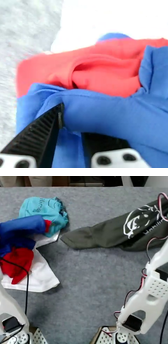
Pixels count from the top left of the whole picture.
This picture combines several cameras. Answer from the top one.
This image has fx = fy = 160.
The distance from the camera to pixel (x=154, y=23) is 15.6 centimeters.
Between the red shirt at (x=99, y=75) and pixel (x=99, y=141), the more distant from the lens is the red shirt at (x=99, y=75).
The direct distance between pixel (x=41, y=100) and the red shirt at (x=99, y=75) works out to 5.6 centimeters.
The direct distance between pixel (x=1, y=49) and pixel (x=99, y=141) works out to 13.5 centimeters.
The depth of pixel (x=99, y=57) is 13.3 centimeters.
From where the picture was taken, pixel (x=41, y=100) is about 14.0 centimeters away.
